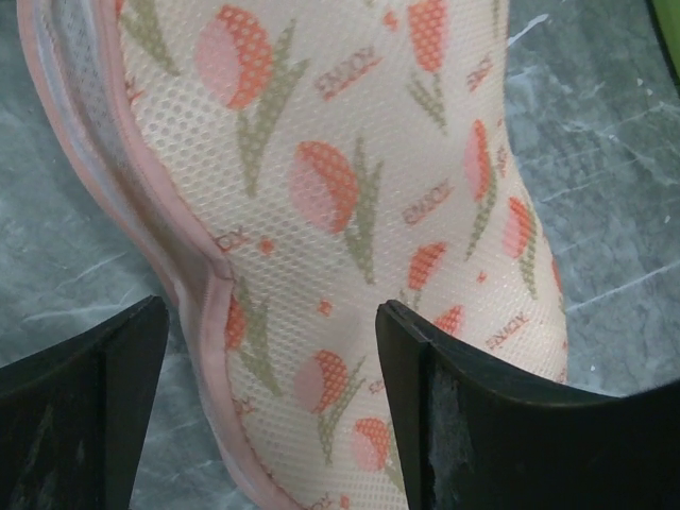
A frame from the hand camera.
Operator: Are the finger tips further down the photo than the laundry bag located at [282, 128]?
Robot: yes
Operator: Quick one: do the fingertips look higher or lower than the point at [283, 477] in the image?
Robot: higher
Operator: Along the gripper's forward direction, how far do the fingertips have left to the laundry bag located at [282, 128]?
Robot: 3.2 centimetres
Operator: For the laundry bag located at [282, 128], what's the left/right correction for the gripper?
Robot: right: 0.4 centimetres
